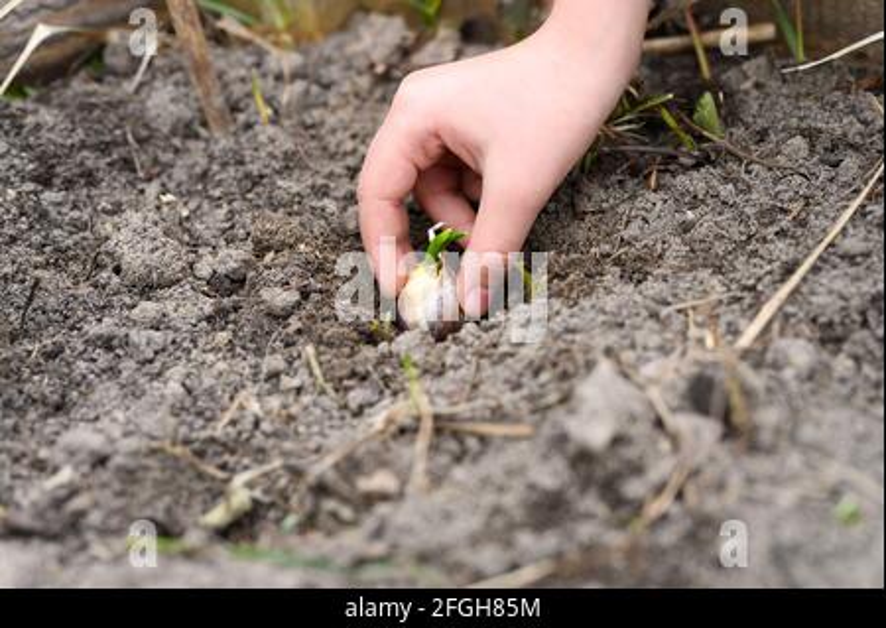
### What's the garlic clove's width? (Unit: millimeters) A rough figure will do. Just the number.
22

### Say which is more distant from the camera: the garlic clove or the green sprout near (x=260, y=101).
green sprout

### Estimate, in the real 3D scene, the distance from the green sprout near (x=260, y=101) to the garlic clove near (x=430, y=300). (Unit: millimeters) A rough figure will do. Just the number.
161

### gripper aperture needed for the green sprout near (x=260, y=101)? (Unit: millimeters) A rough figure will do. Just the number.
5

